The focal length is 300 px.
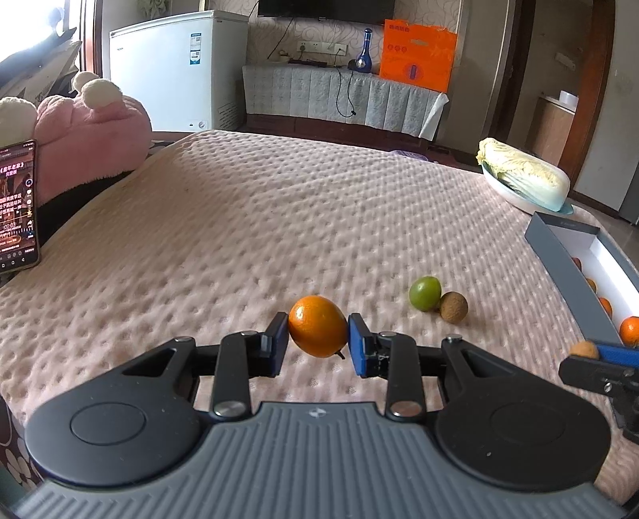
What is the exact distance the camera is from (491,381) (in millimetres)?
63

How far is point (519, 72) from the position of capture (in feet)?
7.750

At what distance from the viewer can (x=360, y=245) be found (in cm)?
30.4

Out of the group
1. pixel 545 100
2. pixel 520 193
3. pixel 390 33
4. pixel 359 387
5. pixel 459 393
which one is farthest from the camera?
pixel 545 100

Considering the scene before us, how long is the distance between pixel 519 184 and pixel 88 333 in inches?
24.87

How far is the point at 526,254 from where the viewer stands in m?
0.324

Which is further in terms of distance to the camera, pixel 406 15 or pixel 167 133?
pixel 406 15

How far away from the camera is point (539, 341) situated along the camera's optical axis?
214 millimetres

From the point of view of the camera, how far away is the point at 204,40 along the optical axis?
127.2 centimetres

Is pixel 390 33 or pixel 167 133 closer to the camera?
pixel 167 133

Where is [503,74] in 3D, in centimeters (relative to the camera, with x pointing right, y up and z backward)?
(131.9, 126.2, -155.3)

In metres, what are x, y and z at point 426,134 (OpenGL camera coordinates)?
(0.652, 0.703, -1.624)

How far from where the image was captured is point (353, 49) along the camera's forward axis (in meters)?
1.727

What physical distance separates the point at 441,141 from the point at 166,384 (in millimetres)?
2305

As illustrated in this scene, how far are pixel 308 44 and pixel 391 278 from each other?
2.123m

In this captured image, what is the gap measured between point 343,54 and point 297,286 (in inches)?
81.66

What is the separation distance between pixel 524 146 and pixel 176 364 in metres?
3.976

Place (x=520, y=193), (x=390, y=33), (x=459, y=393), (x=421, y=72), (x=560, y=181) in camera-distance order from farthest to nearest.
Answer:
(x=421, y=72)
(x=390, y=33)
(x=520, y=193)
(x=560, y=181)
(x=459, y=393)

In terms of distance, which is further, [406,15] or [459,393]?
[406,15]

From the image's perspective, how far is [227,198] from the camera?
34.9cm

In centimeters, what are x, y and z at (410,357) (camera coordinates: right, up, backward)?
(2.9, -3.4, -8.8)

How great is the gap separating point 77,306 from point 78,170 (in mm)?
198

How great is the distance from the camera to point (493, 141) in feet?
1.560
